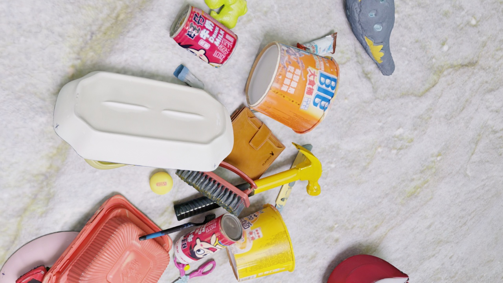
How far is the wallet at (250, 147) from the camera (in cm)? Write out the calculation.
Edge pixels: (230, 116), (277, 156)
Actual span across the line of sight ≈ 12.0 cm
Span in the image = sqrt((277 - 230)^2 + (156 - 116)^2) = 62 px
Focal length ≈ 360 px
Distance = focal length * actual span / span in the image = 360 * 12.0 / 62 = 69.7 cm
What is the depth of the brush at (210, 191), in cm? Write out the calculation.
Edge pixels: (174, 206), (249, 200)
Actual span across the line of sight ≈ 13.2 cm
Span in the image = sqrt((249 - 174)^2 + (206 - 200)^2) = 75 px
Distance = focal length * actual span / span in the image = 360 * 13.2 / 75 = 63.4 cm
